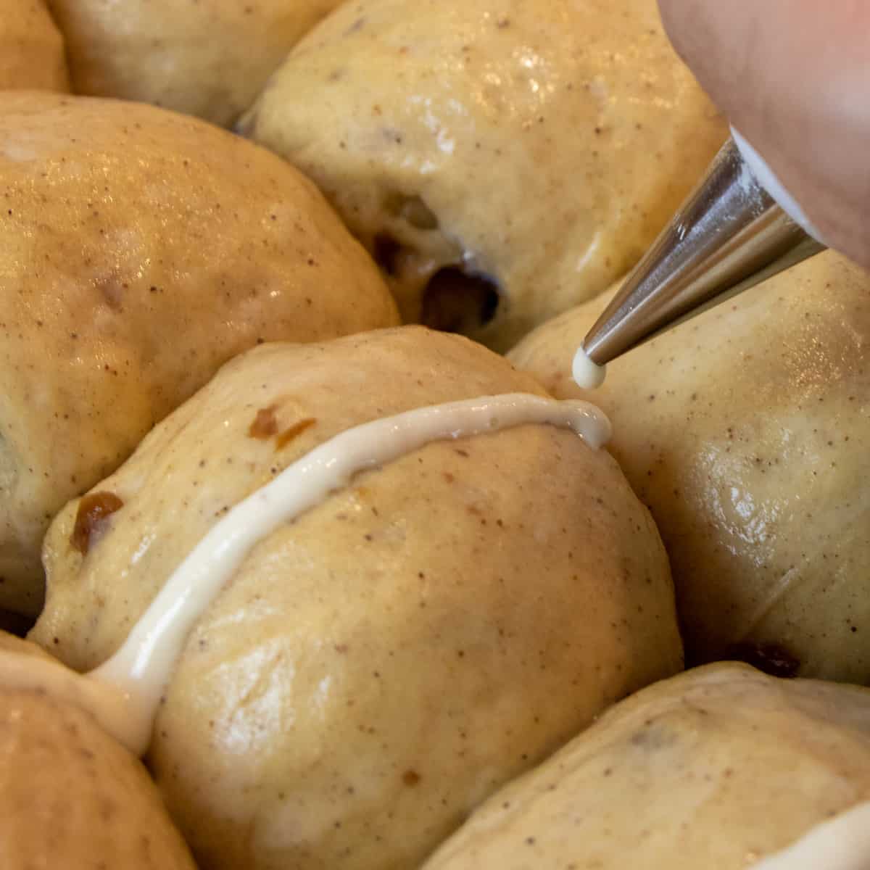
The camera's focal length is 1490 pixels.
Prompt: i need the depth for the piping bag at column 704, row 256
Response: 159 millimetres.

